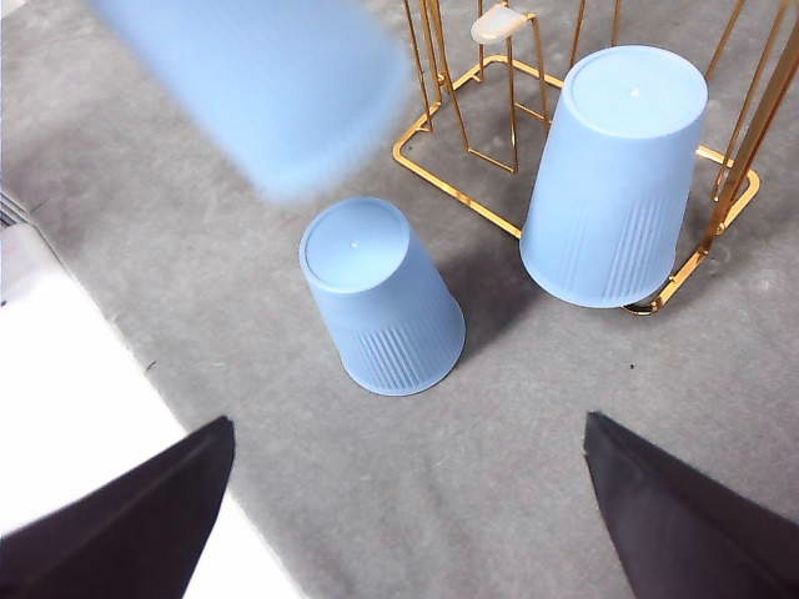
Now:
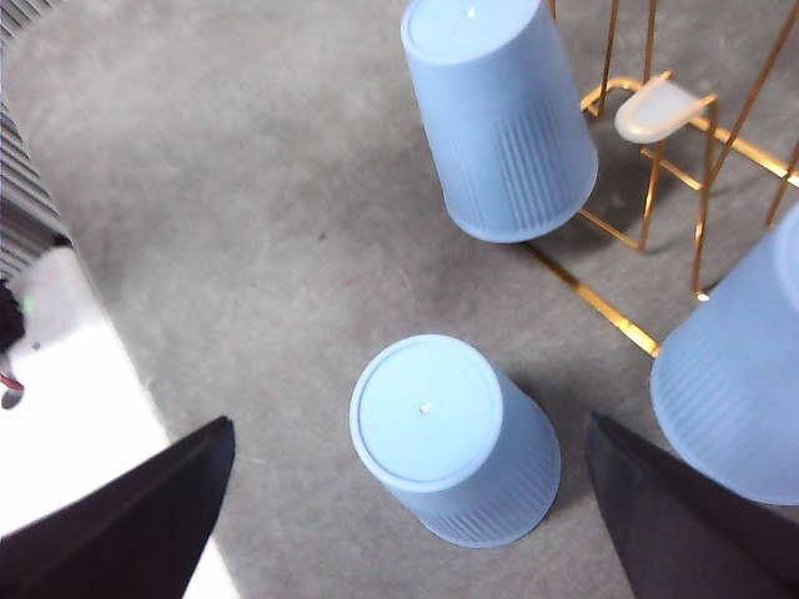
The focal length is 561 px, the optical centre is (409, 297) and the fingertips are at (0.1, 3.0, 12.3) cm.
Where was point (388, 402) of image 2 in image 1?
[329, 244]
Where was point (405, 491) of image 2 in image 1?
[338, 294]
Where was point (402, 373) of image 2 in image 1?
[338, 226]
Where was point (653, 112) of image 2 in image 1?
[492, 24]
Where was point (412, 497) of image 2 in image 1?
[344, 301]
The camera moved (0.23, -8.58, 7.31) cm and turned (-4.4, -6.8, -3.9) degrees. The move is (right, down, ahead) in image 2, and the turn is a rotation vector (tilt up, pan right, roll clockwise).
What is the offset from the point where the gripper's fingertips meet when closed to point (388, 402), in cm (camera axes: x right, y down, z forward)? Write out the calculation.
Match in image 1: (329, 244)
Lens distortion: small
Corrected for the turn = (329, 244) rotated by (4.4, 6.8, 3.9) degrees = (401, 198)
Disparity in y = 198 - 402 = -204 px
Pixels from centre = 198 - 297 = -99 px
Depth = (focal length · move down - pixels from centre · move ahead) / disparity = (561 · (-8.58) - (-99) · 7.31) / (-204) = (-4813.38 - (-723.69)) / (-204) = -4089.69 / (-204) = 20.0 cm
Right of the camera = (x - centre x) · depth / focal length = (388 - 409) · 20.0 / 561 = -0.7 cm
Down from the camera = (y - centre y) · depth / focal length = (402 - 297) · 20.0 / 561 = 3.7 cm
Offset = (right, down, depth) - fingertips = (-0.7, 3.7, 20.0) - (0.1, 3.0, 12.3) = (-0.8, 0.7, 7.7) cm
Between the fingers? no
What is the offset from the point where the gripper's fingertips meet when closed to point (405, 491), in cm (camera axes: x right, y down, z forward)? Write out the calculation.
Match in image 1: (338, 294)
Lens distortion: small
Corrected for the turn = (338, 294) rotated by (4.4, 6.8, 3.9) degrees = (407, 248)
Disparity in y = 248 - 491 = -243 px
Pixels from centre = 248 - 297 = -49 px
Depth = (focal length · move down - pixels from centre · move ahead) / disparity = (561 · (-8.58) - (-49) · 7.31) / (-243) = (-4813.38 - (-358.19)) / (-243) = -4455.19 / (-243) = 18.3 cm
Right of the camera = (x - centre x) · depth / focal length = (405 - 409) · 18.3 / 561 = -0.1 cm
Down from the camera = (y - centre y) · depth / focal length = (491 - 297) · 18.3 / 561 = 6.3 cm
Offset = (right, down, depth) - fingertips = (-0.1, 6.3, 18.3) - (0.1, 3.0, 12.3) = (-0.2, 3.3, 6.0) cm
Between the fingers? no
